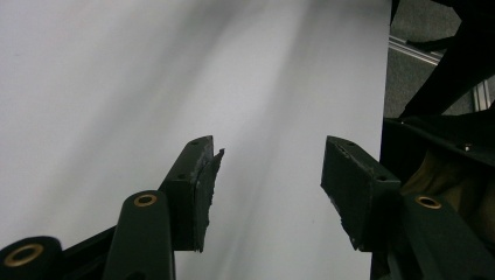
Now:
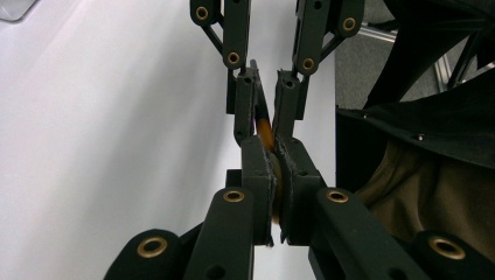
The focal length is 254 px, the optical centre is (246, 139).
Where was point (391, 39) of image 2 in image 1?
[430, 60]
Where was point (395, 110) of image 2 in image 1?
[435, 122]
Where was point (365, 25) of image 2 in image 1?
[404, 42]
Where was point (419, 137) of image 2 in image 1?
[465, 147]
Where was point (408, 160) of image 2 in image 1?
[448, 171]
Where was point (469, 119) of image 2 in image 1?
out of view
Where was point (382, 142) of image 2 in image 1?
[420, 151]
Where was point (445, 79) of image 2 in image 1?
[482, 110]
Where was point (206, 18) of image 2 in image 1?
moved
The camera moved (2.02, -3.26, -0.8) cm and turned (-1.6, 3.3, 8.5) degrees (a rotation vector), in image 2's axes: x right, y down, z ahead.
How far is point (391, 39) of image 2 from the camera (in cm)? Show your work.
In image 1: (430, 60)
Lens distortion: small
Corrected for the turn = (430, 60) rotated by (1.6, -3.3, -8.5) degrees = (397, 31)
Parallax in y = 31 - 39 = -8 px, too small to triangulate
Depth ~ 128.7 cm
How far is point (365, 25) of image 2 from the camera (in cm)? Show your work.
In image 1: (404, 42)
Lens distortion: small
Corrected for the turn = (404, 42) rotated by (1.6, -3.3, -8.5) degrees = (370, 16)
Parallax in y = 16 - 25 = -9 px, too small to triangulate
Depth ~ 130.7 cm
